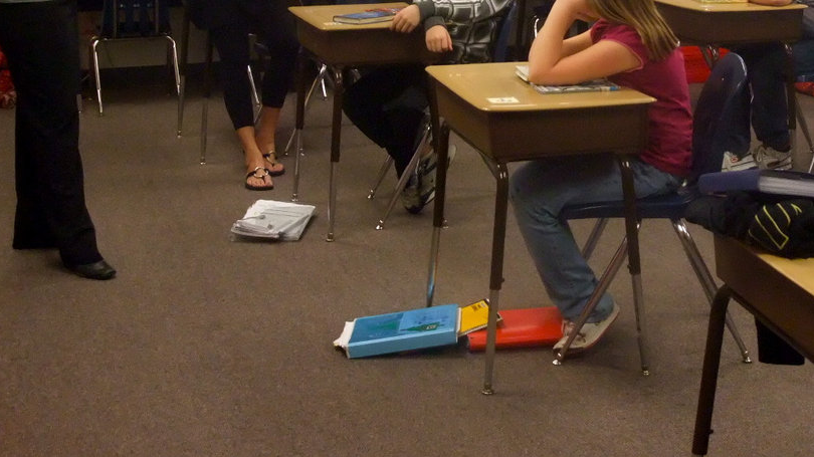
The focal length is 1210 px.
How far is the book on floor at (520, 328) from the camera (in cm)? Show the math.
Endpoints: (467, 335), (561, 331)
True size ≈ 25.1 cm
Size in the image = √((561 - 467)² + (335 - 331)²) = 94 px
Distance from the camera = focal length × true size / size in the image = 1210 × 25.1 / 94 = 323.1 cm
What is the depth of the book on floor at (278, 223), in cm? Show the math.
Endpoints: (234, 222), (306, 228)
True size ≈ 25.2 cm
Size in the image = √((306 - 234)² + (228 - 222)²) = 72 px
Distance from the camera = focal length × true size / size in the image = 1210 × 25.2 / 72 = 423.5 cm
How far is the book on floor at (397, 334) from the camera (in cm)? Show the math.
Endpoints: (334, 342), (460, 324)
True size ≈ 33.8 cm
Size in the image = √((460 - 334)² + (342 - 324)²) = 127 px
Distance from the camera = focal length × true size / size in the image = 1210 × 33.8 / 127 = 322.0 cm
